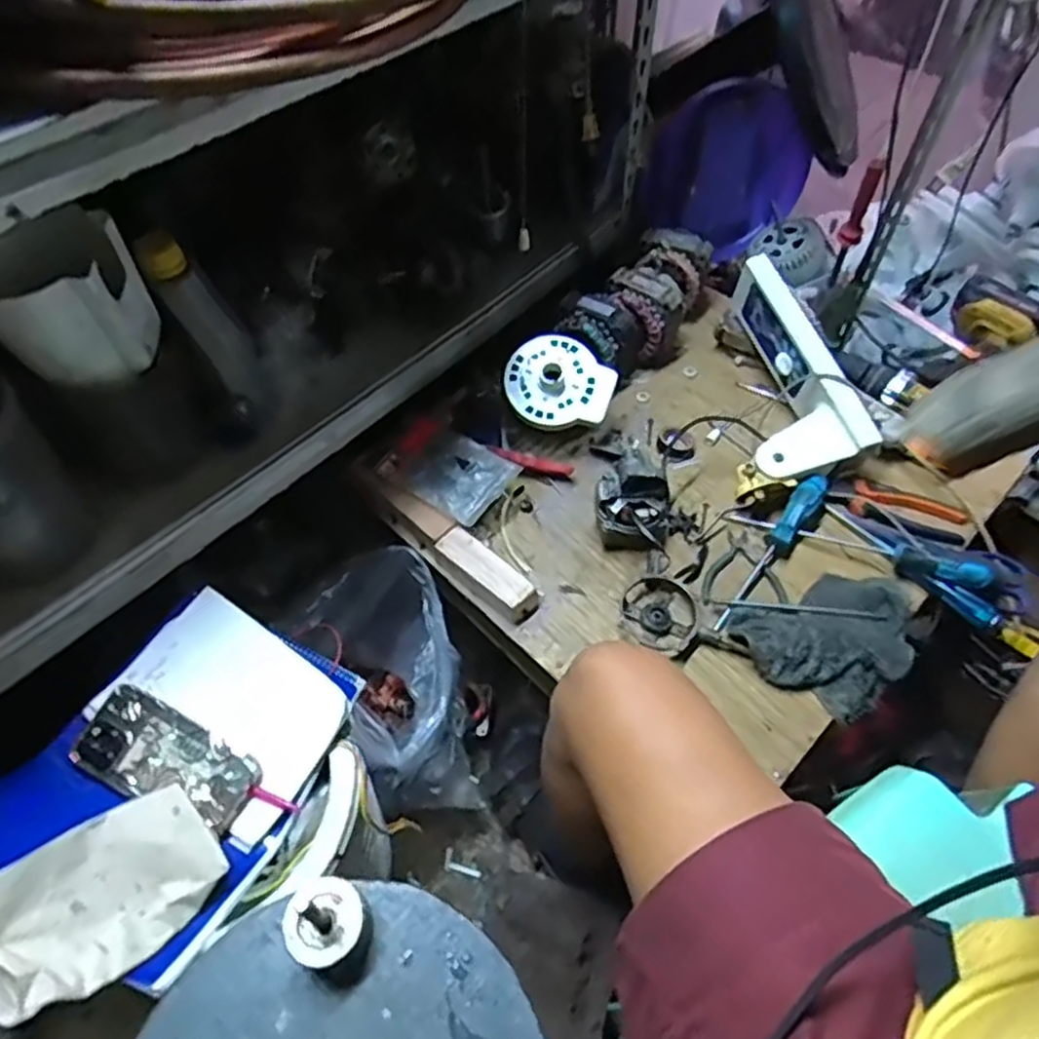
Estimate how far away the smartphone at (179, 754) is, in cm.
66.2
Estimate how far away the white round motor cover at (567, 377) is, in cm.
90.1
